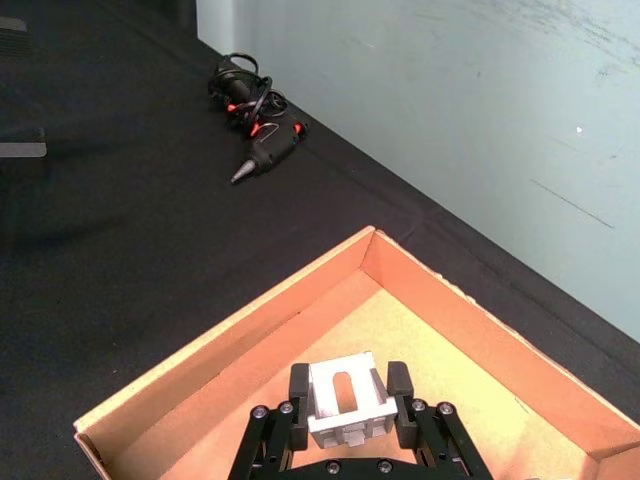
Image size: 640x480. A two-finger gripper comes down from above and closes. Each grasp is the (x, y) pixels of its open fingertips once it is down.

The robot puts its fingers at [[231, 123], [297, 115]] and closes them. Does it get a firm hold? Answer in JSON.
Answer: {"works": true}

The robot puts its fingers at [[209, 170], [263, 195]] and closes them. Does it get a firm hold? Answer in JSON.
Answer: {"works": false, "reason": "off_balance"}

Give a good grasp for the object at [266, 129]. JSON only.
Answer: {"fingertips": [[237, 126], [297, 114]]}

